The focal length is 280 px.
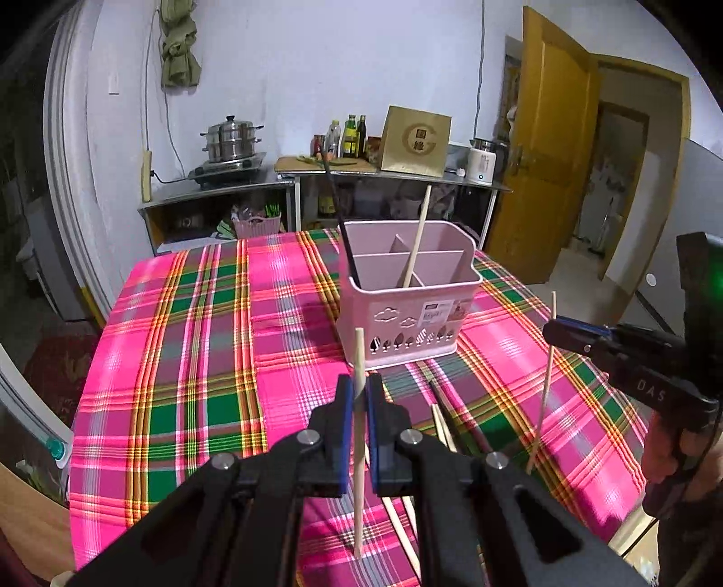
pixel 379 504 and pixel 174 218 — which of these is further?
pixel 174 218

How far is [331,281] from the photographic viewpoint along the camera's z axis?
44.9cm

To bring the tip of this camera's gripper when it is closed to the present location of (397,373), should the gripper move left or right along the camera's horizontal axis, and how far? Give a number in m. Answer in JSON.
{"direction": "right", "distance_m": 0.046}

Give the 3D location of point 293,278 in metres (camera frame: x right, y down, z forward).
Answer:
(-0.106, -0.052, 0.451)

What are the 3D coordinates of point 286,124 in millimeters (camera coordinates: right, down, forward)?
(-387, -1015, 1236)

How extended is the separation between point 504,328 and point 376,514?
322 millimetres

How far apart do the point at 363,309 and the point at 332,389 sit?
0.095 meters

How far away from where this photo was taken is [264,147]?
1.288 m

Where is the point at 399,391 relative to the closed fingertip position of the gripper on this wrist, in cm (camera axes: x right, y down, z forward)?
(4.6, 5.4, 16.2)

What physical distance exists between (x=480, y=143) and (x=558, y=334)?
1343mm

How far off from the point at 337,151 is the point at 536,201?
1252 mm

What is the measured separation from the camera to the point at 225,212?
3.911 feet

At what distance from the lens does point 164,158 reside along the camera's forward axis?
1.015 meters

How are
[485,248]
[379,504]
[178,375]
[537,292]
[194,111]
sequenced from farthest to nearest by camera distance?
[537,292]
[485,248]
[194,111]
[178,375]
[379,504]

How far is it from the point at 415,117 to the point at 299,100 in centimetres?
67.4

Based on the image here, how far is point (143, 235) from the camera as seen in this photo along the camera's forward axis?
0.968m

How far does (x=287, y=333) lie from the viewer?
0.352 metres

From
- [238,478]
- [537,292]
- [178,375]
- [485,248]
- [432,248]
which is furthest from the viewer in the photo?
[537,292]

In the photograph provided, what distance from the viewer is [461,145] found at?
1.253m

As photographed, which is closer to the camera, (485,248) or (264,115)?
(264,115)

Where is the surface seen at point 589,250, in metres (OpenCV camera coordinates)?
(3.221, -0.825, 2.794)

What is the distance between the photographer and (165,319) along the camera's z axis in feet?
1.149

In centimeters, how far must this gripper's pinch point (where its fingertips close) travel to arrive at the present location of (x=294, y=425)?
15.9

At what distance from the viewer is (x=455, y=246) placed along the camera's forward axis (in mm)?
321

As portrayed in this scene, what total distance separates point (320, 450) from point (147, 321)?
413mm

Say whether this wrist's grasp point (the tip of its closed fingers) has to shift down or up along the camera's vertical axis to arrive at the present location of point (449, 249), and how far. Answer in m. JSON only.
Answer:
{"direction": "up", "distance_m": 0.111}

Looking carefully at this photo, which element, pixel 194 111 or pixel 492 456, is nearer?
pixel 492 456
